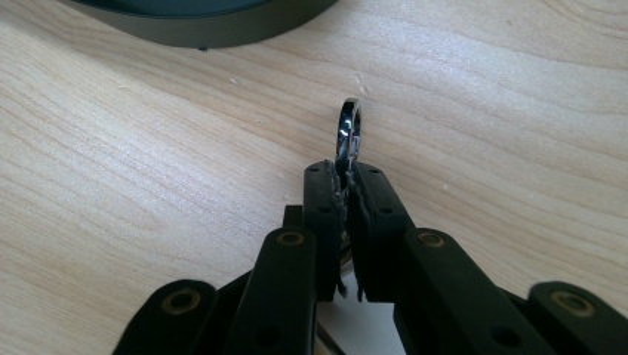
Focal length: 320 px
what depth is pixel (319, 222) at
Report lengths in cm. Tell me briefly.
It's 7.6 cm away.
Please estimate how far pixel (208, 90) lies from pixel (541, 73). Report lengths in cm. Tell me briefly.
My estimate is 12.1 cm.
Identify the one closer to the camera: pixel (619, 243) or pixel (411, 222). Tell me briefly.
Pixel (411, 222).
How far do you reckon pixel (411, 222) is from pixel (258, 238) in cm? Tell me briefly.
Roughly 6.4 cm.
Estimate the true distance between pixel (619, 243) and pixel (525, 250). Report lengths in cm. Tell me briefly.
About 3.6 cm, straight-line.
